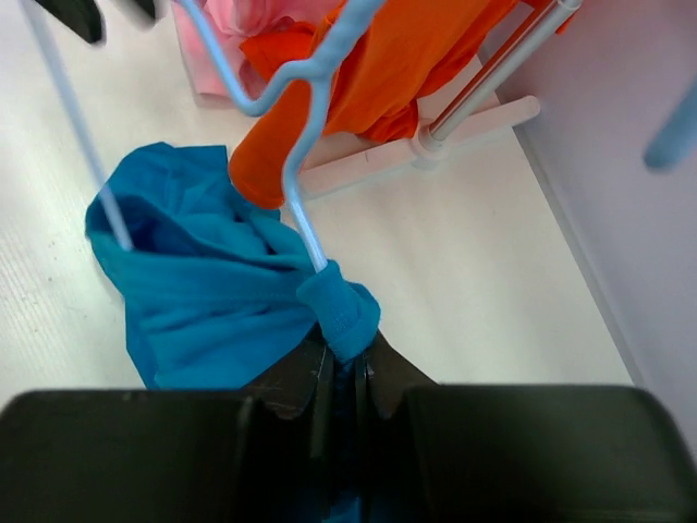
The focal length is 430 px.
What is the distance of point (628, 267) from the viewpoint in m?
0.57

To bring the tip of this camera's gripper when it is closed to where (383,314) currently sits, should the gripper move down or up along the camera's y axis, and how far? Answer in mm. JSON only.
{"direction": "down", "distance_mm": 43}

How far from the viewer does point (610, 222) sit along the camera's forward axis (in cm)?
56.6

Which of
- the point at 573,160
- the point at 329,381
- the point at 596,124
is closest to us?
the point at 329,381

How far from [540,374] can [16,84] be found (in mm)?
681

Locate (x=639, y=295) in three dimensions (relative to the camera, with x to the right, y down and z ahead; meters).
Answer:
(0.394, 0.048, 0.567)

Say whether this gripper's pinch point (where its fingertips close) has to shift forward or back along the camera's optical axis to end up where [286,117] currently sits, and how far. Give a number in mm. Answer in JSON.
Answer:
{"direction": "forward", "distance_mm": 135}

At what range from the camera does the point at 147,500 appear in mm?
29

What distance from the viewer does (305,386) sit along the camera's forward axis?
0.08 meters

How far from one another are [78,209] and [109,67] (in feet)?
0.53

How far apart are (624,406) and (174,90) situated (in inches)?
20.82

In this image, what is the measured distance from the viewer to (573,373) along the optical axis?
22.30 inches

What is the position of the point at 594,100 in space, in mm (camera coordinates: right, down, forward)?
(307, -195, 522)

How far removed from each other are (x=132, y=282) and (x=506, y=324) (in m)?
0.44

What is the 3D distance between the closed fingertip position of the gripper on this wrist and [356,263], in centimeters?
35.6

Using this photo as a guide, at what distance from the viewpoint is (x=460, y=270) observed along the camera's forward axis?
0.54m

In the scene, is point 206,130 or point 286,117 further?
point 206,130

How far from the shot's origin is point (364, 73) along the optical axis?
0.921 feet

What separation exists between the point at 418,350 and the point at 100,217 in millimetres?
366

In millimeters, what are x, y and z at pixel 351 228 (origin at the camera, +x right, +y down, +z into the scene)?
(8, -37, 510)

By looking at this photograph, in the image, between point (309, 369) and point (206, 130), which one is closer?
point (309, 369)

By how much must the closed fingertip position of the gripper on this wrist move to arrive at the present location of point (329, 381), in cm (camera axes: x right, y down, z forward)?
(-0.3, 0.5, -5.8)

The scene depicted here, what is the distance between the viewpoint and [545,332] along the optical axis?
564 millimetres

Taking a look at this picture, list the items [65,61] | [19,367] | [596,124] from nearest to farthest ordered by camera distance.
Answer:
[19,367] → [65,61] → [596,124]

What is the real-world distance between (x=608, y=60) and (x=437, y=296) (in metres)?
0.34

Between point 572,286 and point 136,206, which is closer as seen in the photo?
point 136,206

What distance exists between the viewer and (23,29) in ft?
1.44
